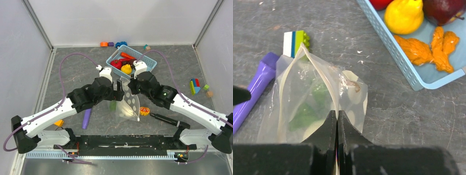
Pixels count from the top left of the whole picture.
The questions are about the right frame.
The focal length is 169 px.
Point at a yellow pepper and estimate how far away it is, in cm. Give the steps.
Position in the image: (403, 14)
Opposite edges: (384, 17), (423, 17)
Apparent size = 423 - 384 = 39 px
Physical size ~ 7.4 cm
Depth = focal length * physical size / apparent size = 169 * 7.4 / 39 = 32.1 cm
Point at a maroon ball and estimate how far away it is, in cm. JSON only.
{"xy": [444, 7], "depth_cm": 30.2}
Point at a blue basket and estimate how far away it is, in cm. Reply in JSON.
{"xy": [409, 66], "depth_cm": 27.8}
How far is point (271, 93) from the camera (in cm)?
41.0
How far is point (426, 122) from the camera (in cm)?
33.4
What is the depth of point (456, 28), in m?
0.35
